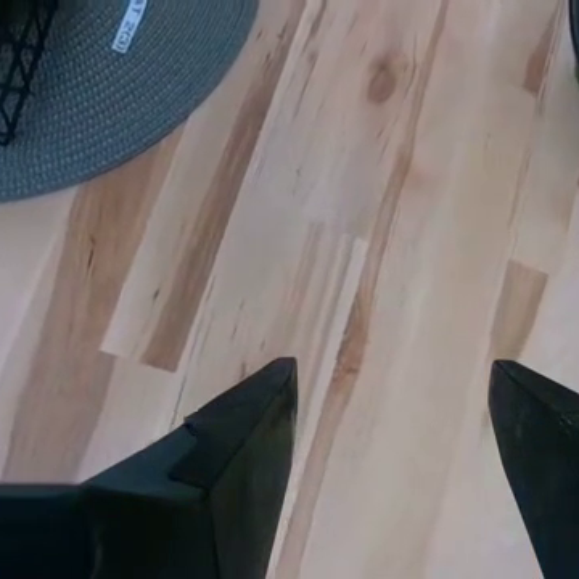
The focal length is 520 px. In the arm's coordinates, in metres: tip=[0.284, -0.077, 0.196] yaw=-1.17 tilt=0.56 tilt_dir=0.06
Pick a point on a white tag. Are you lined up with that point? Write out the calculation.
White tag: pixel (121, 45)
Going straight down, the gripper lands at: (304, 386)
Gap right in the image ≈ -0.116 m
Gap up in the image ≈ 0.206 m
Image right, in the arm's axes = (cos(yaw), sin(yaw)) = (cos(-1.17), sin(-1.17)) = (0.390, -0.921)
Image up, in the arm's axes = (-sin(yaw), cos(yaw)) = (0.921, 0.390)
Move = gap right · image right + gap up · image up = -0.116 · (0.390, -0.921) + 0.206 · (0.921, 0.390) = (0.144, 0.187) m
New position = tip + move = (0.284, -0.077) + (0.144, 0.187) = (0.428, 0.110) m
Length of the move = √(0.144² + 0.187²) = 0.236 m
Lined up (within 0.02 m)? 0.236 ≥ 0.02, so no
